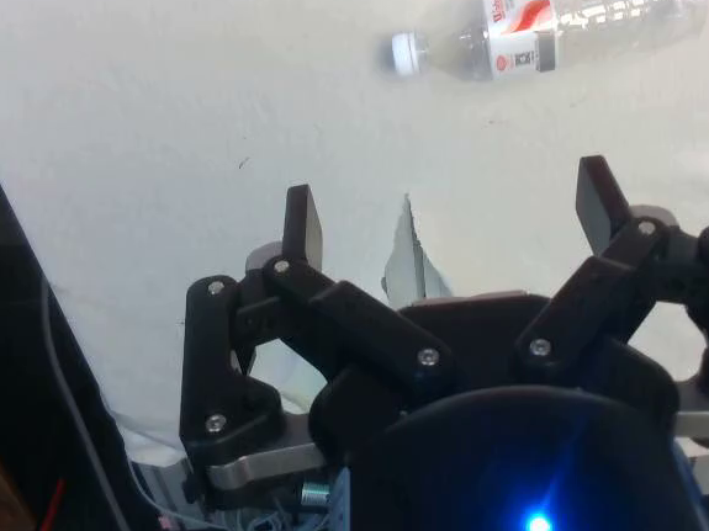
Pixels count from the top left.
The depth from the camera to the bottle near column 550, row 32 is 21.6 in.
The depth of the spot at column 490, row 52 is 22.2 in.
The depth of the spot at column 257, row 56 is 25.0 in.
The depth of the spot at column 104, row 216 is 29.0 in.
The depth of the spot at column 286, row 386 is 34.1 in.
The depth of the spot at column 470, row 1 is 23.8 in.
